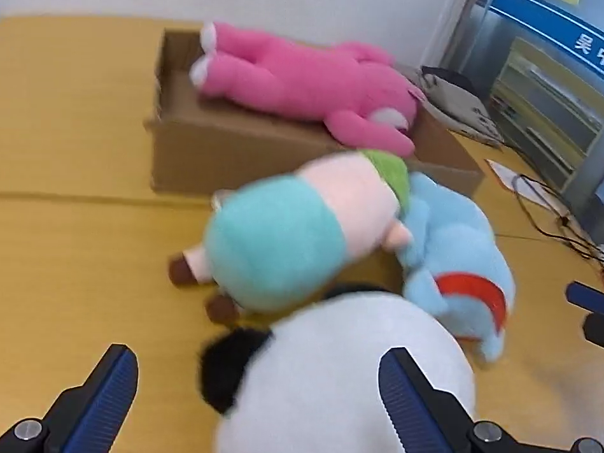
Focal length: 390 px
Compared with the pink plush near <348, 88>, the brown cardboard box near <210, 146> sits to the left in the photo.
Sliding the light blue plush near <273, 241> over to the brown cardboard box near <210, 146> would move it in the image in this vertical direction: up.
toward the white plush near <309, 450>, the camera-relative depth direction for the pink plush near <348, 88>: closer
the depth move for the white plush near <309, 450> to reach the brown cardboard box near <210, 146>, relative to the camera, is farther
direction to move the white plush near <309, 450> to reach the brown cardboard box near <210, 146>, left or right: left
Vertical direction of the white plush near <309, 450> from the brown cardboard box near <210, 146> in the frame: down
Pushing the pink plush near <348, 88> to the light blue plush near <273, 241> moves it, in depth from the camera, closer
